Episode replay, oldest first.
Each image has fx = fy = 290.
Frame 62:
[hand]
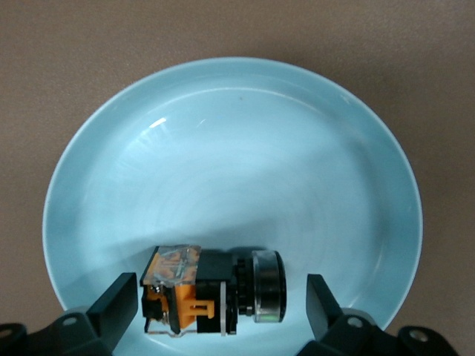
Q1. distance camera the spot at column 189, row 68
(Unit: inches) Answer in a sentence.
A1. From where the picture was taken, the spot at column 189, row 68 is about 4.7 inches away.

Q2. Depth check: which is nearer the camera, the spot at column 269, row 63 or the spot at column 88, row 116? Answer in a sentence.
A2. Of the spot at column 269, row 63 and the spot at column 88, row 116, the shallower in depth is the spot at column 269, row 63.

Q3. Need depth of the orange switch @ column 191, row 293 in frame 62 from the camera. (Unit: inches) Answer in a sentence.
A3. From the lens, the orange switch @ column 191, row 293 in frame 62 is about 5.1 inches away.

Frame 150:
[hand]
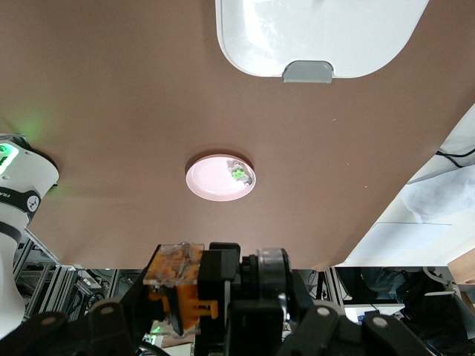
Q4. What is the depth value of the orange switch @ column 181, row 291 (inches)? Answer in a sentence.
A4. The scene depth at the orange switch @ column 181, row 291 is 4.8 inches.

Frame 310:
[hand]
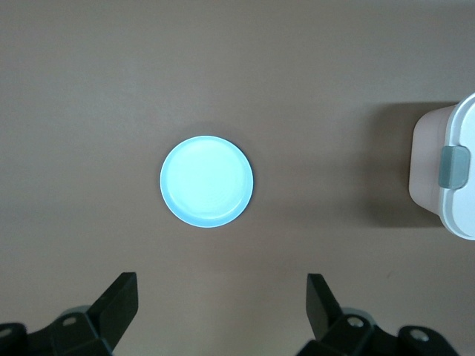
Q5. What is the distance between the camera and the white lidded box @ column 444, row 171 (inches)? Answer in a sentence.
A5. The depth of the white lidded box @ column 444, row 171 is 17.3 inches.

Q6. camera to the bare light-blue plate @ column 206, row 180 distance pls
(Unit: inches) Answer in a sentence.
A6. The distance between the lens and the bare light-blue plate @ column 206, row 180 is 23.1 inches.

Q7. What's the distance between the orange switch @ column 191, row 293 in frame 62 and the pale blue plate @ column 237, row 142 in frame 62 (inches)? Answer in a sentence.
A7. The Euclidean distance from the orange switch @ column 191, row 293 in frame 62 to the pale blue plate @ column 237, row 142 in frame 62 measures 2.9 inches.

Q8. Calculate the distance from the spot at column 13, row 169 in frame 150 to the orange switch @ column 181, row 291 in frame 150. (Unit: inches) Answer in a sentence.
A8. The estimated distance from the orange switch @ column 181, row 291 in frame 150 to the spot at column 13, row 169 in frame 150 is 27.7 inches.

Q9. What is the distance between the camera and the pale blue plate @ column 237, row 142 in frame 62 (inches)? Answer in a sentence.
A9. Measured from the camera, the pale blue plate @ column 237, row 142 in frame 62 is 5.6 inches away.

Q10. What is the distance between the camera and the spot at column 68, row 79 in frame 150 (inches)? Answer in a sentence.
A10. The estimated depth of the spot at column 68, row 79 in frame 150 from the camera is 21.2 inches.

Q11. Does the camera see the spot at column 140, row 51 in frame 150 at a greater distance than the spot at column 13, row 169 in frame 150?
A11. no

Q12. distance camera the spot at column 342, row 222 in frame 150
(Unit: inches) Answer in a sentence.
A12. The spot at column 342, row 222 in frame 150 is at a depth of 38.9 inches.

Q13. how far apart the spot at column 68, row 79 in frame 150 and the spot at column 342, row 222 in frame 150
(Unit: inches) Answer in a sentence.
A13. The distance separating the spot at column 68, row 79 in frame 150 and the spot at column 342, row 222 in frame 150 is roughly 34.6 inches.

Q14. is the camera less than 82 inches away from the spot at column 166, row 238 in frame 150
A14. yes

